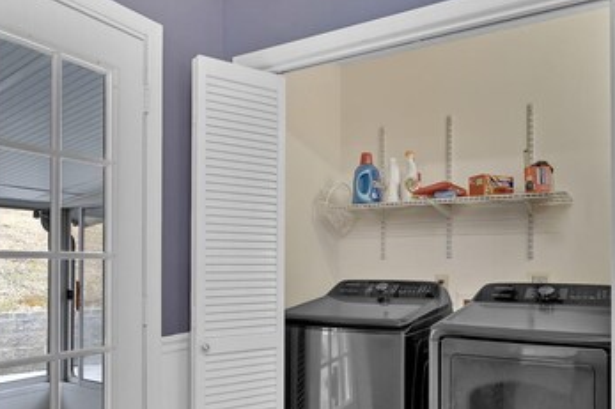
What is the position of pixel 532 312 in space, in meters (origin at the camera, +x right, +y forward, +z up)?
(0.92, 2.06, -0.44)

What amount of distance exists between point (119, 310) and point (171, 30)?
110 cm

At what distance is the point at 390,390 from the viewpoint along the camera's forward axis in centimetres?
206

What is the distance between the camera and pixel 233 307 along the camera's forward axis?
2096mm

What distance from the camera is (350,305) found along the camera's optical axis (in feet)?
8.31

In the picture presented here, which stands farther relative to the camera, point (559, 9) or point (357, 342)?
point (357, 342)

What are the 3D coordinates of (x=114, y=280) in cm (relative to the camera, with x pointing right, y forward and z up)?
(-66, 188, -27)

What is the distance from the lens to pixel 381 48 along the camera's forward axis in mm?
2038

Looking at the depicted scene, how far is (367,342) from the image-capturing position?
2.14m

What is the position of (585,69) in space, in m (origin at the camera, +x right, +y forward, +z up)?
(1.43, 2.70, 0.68)

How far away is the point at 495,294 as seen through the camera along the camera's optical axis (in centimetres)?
240

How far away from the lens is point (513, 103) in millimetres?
2889

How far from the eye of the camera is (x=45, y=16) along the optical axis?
5.81ft

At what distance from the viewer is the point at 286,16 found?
89.8 inches

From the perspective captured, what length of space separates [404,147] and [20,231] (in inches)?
85.6

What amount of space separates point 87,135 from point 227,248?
62cm

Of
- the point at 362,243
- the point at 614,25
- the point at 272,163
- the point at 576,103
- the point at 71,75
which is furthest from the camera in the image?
the point at 362,243

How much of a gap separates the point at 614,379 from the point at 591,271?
3.93 feet

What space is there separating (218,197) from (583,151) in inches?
72.7

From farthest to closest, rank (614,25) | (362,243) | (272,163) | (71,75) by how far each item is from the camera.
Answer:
(362,243), (272,163), (71,75), (614,25)

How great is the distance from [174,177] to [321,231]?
1.26 m

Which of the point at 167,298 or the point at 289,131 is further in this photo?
the point at 289,131
